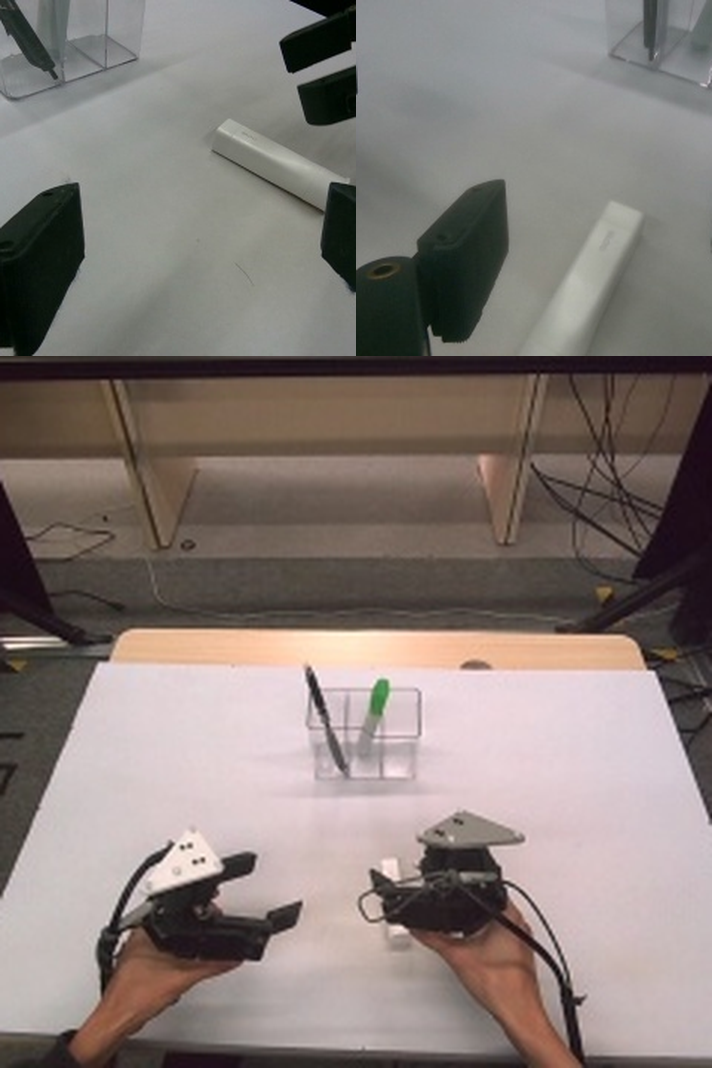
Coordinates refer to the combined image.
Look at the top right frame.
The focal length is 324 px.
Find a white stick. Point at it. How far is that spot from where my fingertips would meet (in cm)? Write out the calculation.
Where the fingertips would meet: at (606, 196), depth ≈ 11.2 cm
White stick: at (588, 285), depth ≈ 13.2 cm
Ahead = object depth − fingertip depth = 13.2 − 11.2 = 2.0 cm
Right of the fingertips ≈ -0.6 cm
Down from the fingertips ≈ 3.8 cm
Distance = √(ahead² + right² + down²) = √(2.0² + (-0.6)² + 3.8²) = 4.3 cm
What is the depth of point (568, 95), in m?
0.234
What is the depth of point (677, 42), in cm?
21.1
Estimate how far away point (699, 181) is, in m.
0.181
